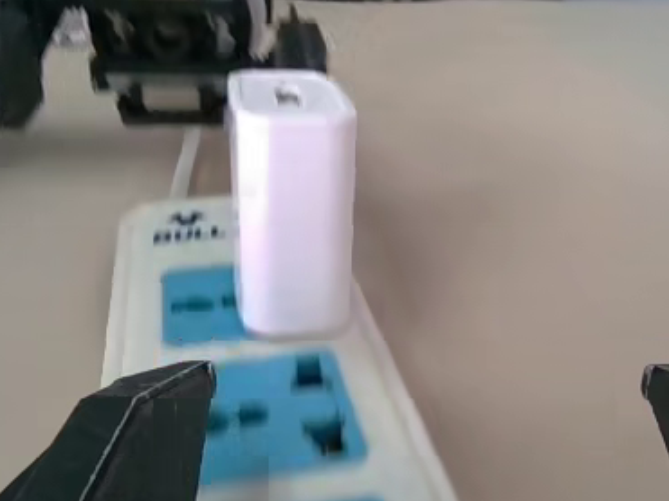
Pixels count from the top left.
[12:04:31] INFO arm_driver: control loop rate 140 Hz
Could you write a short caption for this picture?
A white adapter sits plugged into a white and blue power strip on a beige surface.

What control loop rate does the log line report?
The log line reports a control loop rate of 140 Hz.

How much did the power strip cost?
Can't tell from the photo.

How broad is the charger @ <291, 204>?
Around 2.5 cm.

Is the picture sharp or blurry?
Rather blurry, with soft details.

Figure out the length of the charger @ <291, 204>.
Around 6.2 cm.

